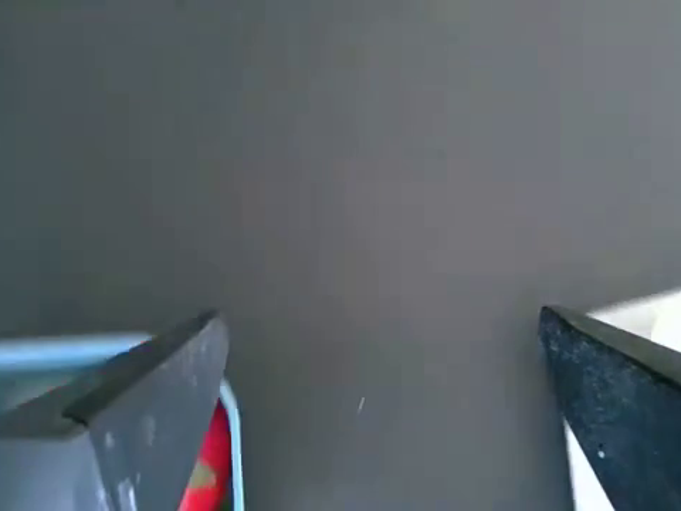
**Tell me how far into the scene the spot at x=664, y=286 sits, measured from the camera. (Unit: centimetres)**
~25.2 centimetres

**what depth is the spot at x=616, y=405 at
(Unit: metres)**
~0.078 metres

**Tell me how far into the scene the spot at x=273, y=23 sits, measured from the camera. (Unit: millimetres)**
~261 millimetres

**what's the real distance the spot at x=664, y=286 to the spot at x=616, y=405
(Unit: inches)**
~8.6 inches

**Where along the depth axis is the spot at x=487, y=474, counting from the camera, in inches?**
~9.1 inches

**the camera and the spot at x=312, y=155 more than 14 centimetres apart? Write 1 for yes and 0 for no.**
1

